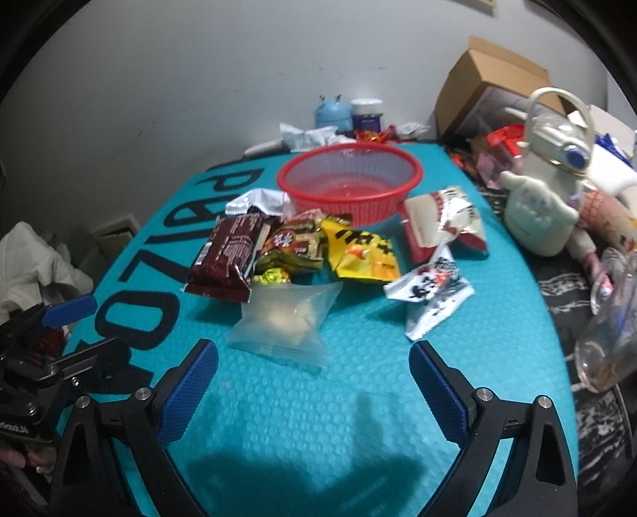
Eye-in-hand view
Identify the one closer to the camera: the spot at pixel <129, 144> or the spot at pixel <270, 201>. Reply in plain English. Of the spot at pixel <270, 201> and the spot at pixel <129, 144>, the one nearer the lens is the spot at pixel <270, 201>.
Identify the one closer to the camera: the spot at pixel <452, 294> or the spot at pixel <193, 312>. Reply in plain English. Of the spot at pixel <193, 312> and the spot at pixel <452, 294>, the one nearer the lens is the spot at pixel <452, 294>.
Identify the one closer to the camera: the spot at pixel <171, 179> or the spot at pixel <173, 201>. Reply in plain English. Of the spot at pixel <173, 201> and the spot at pixel <171, 179>, the one nearer the lens is the spot at pixel <173, 201>.
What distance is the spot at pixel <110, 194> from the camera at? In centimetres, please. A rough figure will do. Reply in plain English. The spot at pixel <110, 194> appears at a camera distance of 68cm.
